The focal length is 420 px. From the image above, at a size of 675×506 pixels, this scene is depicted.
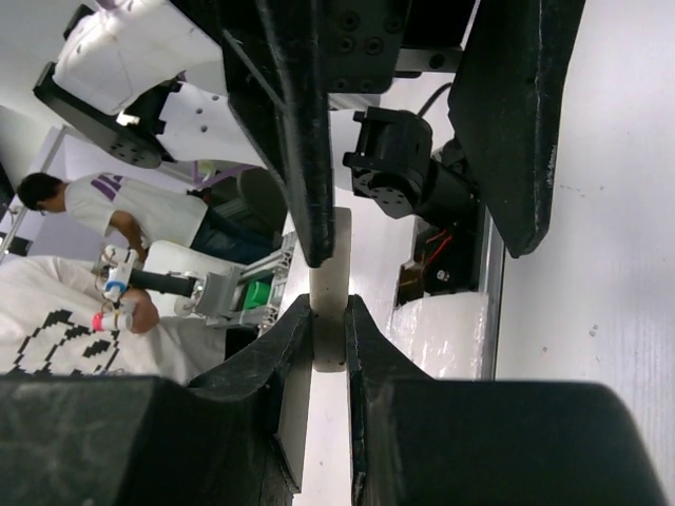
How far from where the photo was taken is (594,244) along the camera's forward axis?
0.32m

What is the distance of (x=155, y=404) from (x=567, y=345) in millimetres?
340

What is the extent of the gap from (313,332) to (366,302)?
44.7 cm

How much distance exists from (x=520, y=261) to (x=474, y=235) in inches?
2.44

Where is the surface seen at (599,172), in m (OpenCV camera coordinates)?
(0.211, -0.065, 0.342)

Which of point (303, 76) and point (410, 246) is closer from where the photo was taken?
point (303, 76)

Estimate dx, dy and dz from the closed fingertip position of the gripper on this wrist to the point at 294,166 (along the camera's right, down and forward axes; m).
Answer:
(-0.007, -0.040, -0.047)

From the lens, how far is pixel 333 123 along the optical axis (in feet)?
1.25

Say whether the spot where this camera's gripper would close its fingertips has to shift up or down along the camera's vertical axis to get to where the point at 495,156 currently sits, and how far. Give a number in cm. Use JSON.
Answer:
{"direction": "up", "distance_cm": 4.8}

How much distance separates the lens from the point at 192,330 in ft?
3.83

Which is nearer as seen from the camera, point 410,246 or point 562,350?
point 562,350

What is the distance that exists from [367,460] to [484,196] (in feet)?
0.32

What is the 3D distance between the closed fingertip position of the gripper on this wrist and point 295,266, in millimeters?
680

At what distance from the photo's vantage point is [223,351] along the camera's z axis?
1178 mm

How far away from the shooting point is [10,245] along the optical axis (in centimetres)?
261.0

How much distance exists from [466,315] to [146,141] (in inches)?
13.83

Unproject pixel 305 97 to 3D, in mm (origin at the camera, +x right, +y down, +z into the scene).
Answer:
(-9, -35, 94)

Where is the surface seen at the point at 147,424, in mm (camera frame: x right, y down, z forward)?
(-16, 14, 33)

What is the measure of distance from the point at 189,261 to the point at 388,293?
4.881ft

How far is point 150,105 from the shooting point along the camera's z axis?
388 mm

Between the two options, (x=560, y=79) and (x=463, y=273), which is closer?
(x=560, y=79)

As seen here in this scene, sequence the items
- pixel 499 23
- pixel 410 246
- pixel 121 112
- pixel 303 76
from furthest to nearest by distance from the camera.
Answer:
1. pixel 410 246
2. pixel 121 112
3. pixel 499 23
4. pixel 303 76

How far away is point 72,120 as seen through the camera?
365 mm

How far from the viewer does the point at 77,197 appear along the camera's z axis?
7.355 ft

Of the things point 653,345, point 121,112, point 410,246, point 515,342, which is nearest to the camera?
point 653,345

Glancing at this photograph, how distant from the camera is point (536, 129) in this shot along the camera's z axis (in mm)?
106

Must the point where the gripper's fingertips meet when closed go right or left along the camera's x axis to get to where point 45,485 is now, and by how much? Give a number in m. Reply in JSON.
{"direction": "left", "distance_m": 0.016}
